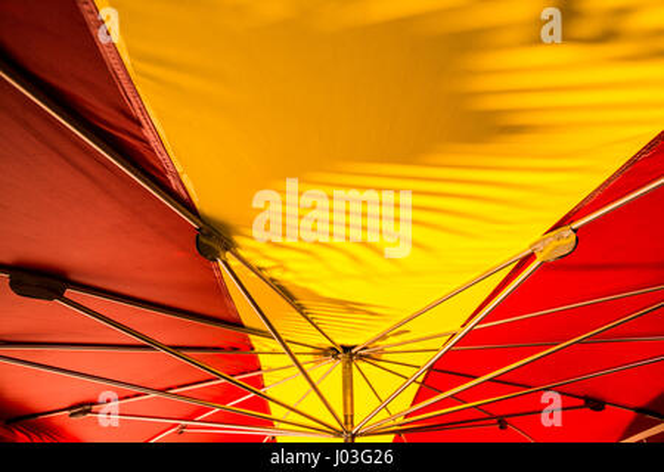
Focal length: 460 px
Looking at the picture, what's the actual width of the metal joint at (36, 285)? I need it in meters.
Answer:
0.034 meters
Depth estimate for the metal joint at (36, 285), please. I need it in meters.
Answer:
0.637 meters
